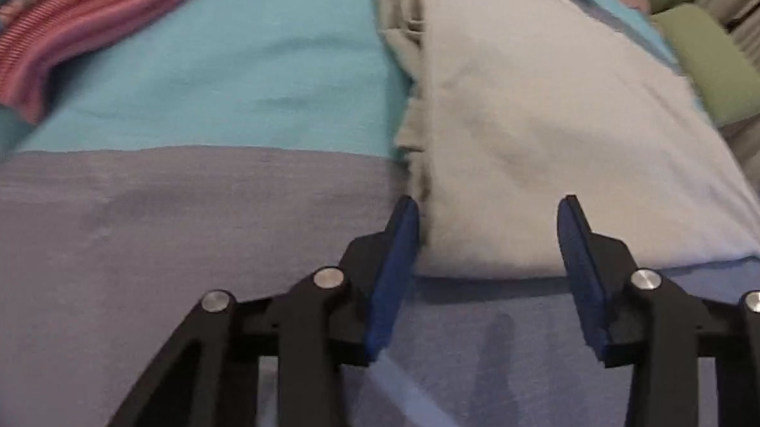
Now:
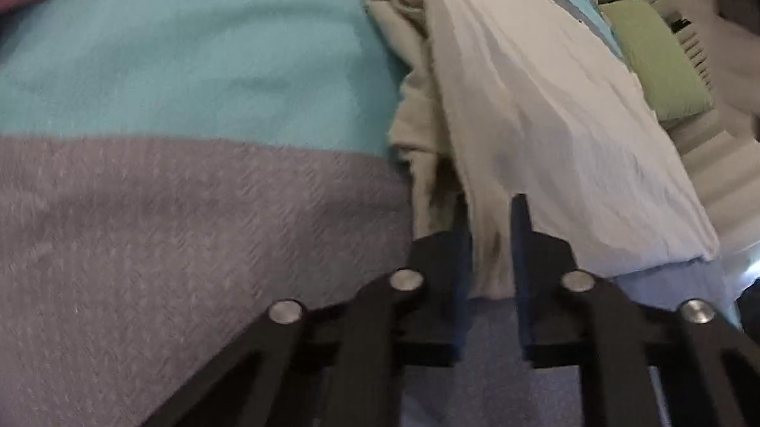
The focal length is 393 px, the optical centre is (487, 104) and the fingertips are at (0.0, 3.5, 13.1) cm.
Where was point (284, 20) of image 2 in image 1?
[307, 49]
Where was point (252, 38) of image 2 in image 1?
[278, 65]
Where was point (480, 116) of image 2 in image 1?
[474, 120]
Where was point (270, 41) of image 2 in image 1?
[294, 67]
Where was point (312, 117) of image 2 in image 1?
[329, 127]
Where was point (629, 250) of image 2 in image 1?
[661, 249]
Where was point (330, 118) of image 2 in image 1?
[344, 127]
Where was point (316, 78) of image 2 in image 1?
[334, 95]
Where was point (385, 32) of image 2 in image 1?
[397, 55]
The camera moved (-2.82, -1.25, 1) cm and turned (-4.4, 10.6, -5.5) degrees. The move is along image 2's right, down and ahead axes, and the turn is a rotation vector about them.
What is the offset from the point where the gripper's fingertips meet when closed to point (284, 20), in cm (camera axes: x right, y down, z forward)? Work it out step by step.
Same point in image 1: (307, 49)
Lens distortion: noticeable, but triangulation still works here
Corrected for the turn = (307, 49) rotated by (4.4, -10.6, 5.5) degrees = (214, -13)
Shift in x = 214 - 284 = -70 px
Pixels from centre = 214 - 487 = -273 px
Depth = (focal length * move right - pixels from centre * move ahead) / shift = (393 * (-2.82) - (-273) * 1) / (-70) = (-1108.26 - (-273)) / (-70) = -835.26 / (-70) = 11.9 cm
Right of the camera ≈ -6.9 cm
Down from the camera ≈ -2.9 cm
Offset = (right, down, depth) - fingertips = (-6.9, -2.9, 11.9) - (0.0, 3.5, 13.1) = (-6.9, -6.4, -1.2) cm
Would the fingertips close on that exact spot? no
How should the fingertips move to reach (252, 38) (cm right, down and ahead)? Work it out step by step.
Same point in image 1: (278, 65)
Lens distortion: noticeable, but triangulation still works here
Corrected for the turn = (278, 65) rotated by (4.4, -10.6, 5.5) degrees = (177, 0)
Shift in x = 177 - 252 = -75 px
Pixels from centre = 177 - 487 = -310 px
Depth = (focal length * move right - pixels from centre * move ahead) / shift = (393 * (-2.82) - (-310) * 1) / (-75) = (-1108.26 - (-310)) / (-75) = -798.26 / (-75) = 10.6 cm
Right of the camera ≈ -7.3 cm
Down from the camera ≈ -2.1 cm
Offset = (right, down, depth) - fingertips = (-7.3, -2.1, 10.6) - (0.0, 3.5, 13.1) = (-7.3, -5.6, -2.5) cm
Would the fingertips close on that exact spot? no
